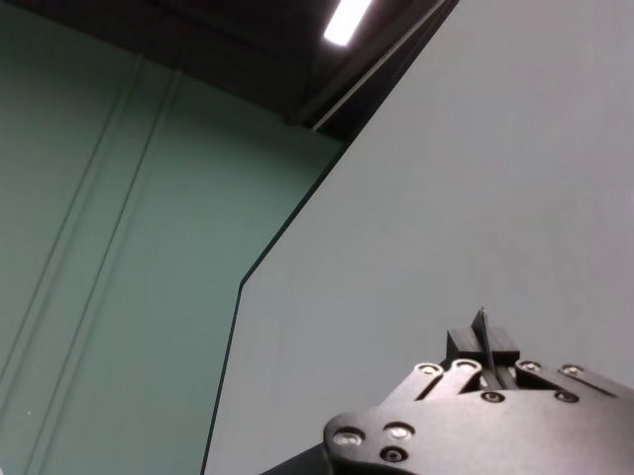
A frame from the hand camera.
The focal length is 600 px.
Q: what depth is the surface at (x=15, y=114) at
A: Approx. 160.8 cm.
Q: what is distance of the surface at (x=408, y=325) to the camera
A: Approx. 42.8 cm.
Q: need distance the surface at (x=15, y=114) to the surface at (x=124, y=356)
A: Approx. 73.0 cm.
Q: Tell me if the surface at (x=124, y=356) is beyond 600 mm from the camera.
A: Yep.
